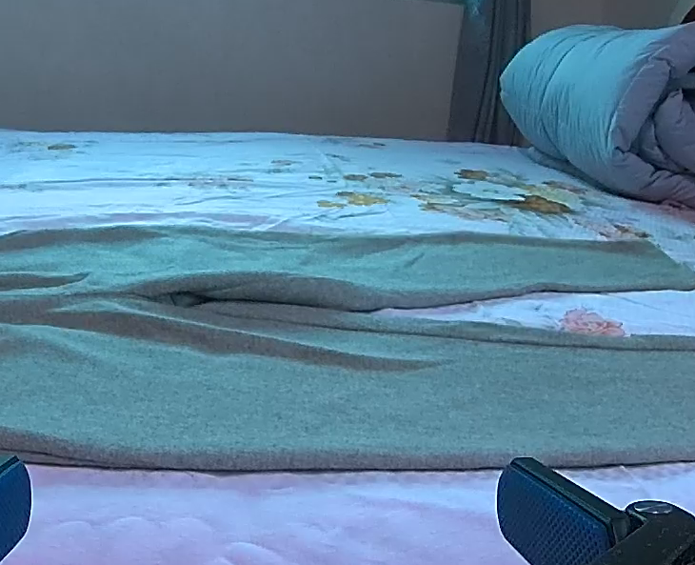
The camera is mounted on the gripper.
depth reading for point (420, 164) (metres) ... 1.3
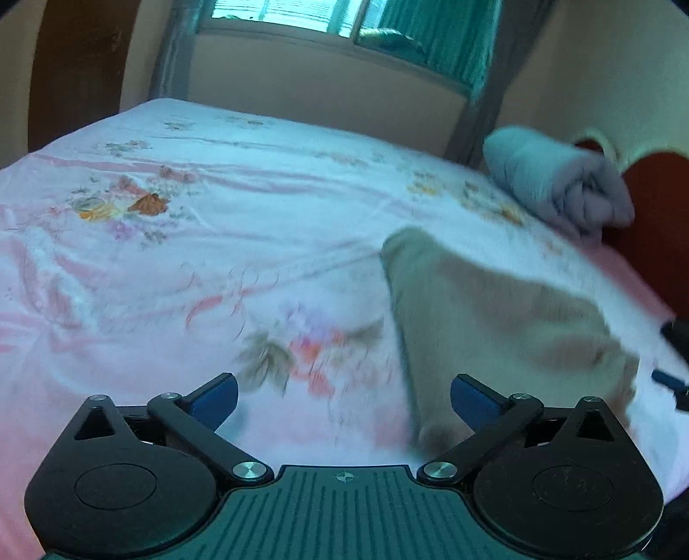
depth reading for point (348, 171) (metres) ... 0.7
